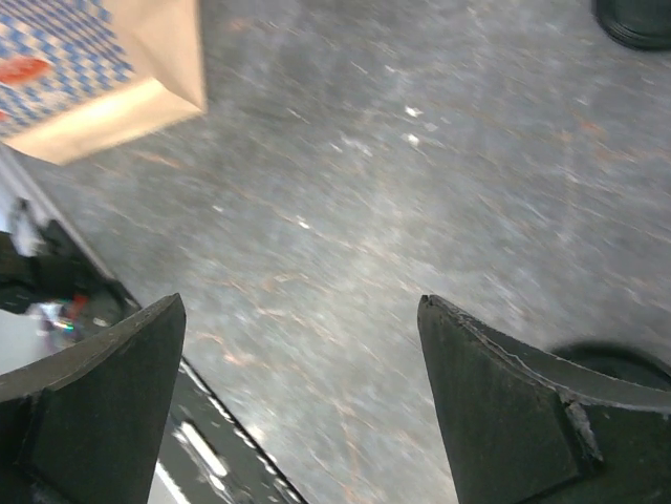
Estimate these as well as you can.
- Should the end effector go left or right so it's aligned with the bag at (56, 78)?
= left
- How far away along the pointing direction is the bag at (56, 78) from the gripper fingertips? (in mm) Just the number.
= 300
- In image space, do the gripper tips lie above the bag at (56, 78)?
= no
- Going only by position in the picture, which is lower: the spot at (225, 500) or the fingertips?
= the spot at (225, 500)
